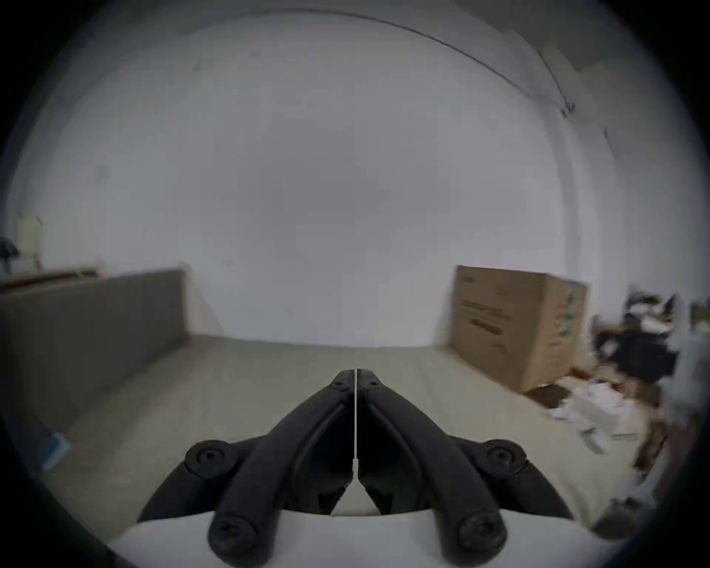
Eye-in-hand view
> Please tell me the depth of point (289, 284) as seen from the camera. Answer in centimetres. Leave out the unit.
101.2
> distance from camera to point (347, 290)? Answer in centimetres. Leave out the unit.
105.8
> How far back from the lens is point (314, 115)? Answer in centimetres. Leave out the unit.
91.6
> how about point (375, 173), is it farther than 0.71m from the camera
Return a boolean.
true
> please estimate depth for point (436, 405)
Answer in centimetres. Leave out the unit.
59.2
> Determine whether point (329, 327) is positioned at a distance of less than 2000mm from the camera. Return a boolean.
true
